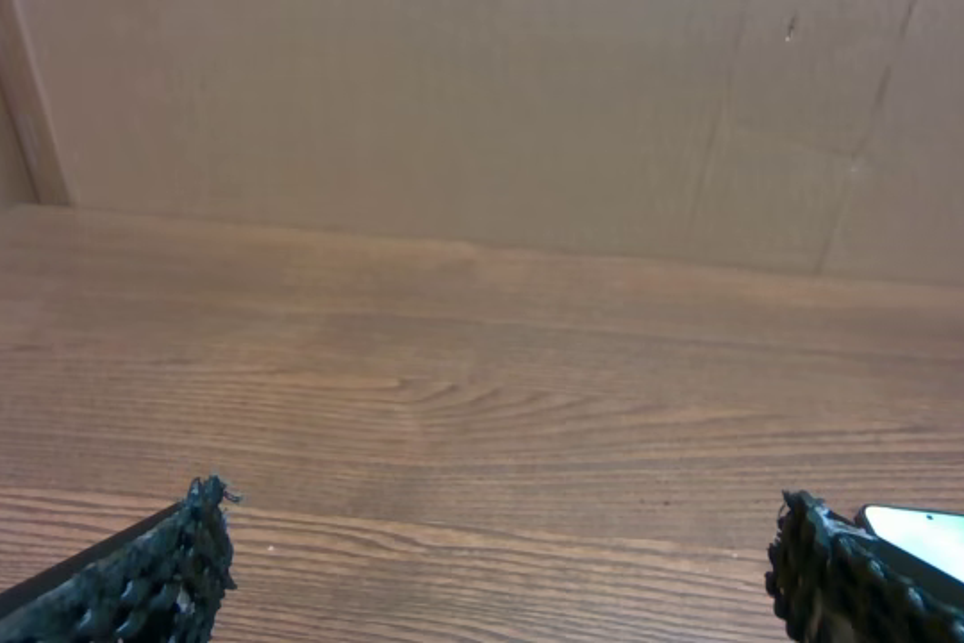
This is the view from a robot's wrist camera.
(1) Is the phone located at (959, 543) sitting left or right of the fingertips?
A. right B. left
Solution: A
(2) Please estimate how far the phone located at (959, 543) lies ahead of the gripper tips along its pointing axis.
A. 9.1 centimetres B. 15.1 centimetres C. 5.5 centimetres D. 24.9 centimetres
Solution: B
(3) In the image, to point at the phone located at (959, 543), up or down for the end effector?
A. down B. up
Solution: A
